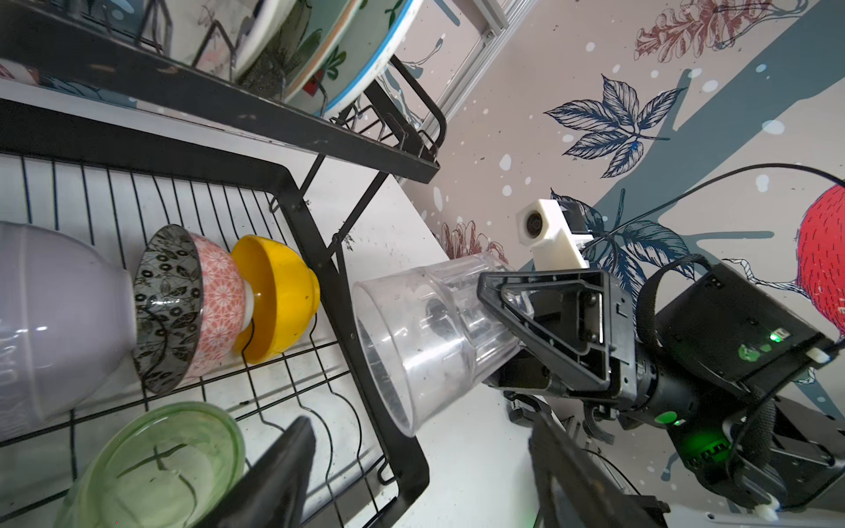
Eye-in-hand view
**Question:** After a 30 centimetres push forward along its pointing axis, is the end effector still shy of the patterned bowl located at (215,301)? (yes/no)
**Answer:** no

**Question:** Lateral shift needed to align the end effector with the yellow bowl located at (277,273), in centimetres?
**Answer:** left by 11.6 centimetres

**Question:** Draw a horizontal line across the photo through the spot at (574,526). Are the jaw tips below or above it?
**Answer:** above

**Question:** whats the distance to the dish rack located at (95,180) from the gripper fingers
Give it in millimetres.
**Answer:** 409 millimetres

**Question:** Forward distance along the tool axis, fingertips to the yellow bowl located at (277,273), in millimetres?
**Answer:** 155 millimetres

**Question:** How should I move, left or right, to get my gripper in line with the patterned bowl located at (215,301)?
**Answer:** left

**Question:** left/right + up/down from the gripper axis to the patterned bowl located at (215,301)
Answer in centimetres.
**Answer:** left by 14.0 centimetres / down by 3.0 centimetres

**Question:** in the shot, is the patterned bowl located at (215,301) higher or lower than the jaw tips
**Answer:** higher

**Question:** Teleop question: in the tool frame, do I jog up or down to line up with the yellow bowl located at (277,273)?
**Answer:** down

